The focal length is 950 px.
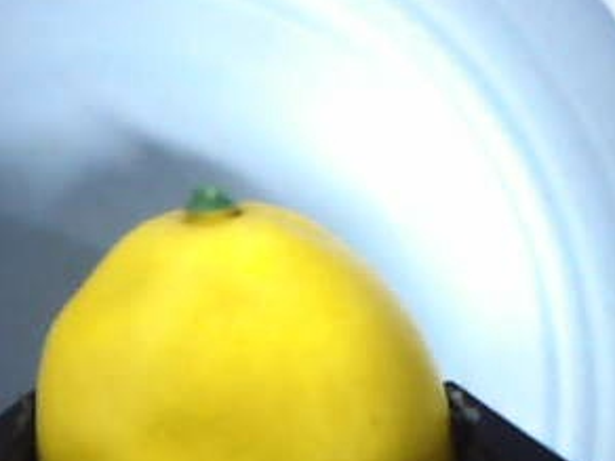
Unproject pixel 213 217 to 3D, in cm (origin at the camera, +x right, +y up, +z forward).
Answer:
(-1.2, 0.2, 12.5)

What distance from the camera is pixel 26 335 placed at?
176mm

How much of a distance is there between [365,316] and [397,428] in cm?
1.5

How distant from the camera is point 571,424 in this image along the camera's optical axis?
8.07 inches

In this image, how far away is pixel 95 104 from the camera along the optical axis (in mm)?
197

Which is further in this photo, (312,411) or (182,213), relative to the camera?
(182,213)

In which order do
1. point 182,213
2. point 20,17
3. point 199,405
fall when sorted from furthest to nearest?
point 20,17 > point 182,213 > point 199,405

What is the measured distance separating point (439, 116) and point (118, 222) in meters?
0.073

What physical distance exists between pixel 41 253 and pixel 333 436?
0.311 ft

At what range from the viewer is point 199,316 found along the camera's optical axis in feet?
0.364

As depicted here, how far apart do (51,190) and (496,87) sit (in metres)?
0.097

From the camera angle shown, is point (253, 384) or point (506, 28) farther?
point (506, 28)

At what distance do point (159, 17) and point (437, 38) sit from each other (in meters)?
0.060

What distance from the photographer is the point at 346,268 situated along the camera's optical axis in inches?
4.94

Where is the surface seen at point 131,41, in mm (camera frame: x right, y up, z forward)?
(-37, 40, 201)

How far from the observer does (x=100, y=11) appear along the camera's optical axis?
201 millimetres

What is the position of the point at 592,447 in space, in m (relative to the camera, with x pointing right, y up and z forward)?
(0.059, -0.045, 0.203)

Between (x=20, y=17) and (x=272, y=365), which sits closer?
(x=272, y=365)

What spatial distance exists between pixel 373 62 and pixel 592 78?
0.149ft

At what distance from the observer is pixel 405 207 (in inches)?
8.15

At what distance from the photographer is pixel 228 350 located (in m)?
0.109

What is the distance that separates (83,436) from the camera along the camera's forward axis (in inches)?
4.31

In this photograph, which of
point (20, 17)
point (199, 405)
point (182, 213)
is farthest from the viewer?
point (20, 17)
